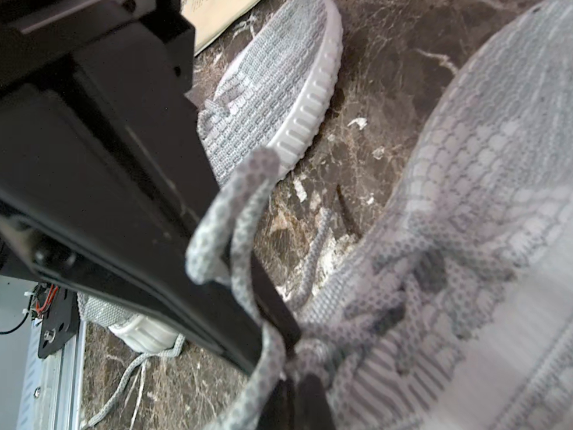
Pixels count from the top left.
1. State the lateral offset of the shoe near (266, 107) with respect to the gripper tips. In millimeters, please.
Close to 14mm to the left.
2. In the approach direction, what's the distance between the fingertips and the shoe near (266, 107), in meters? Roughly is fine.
0.16m.
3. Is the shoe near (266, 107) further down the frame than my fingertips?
No.
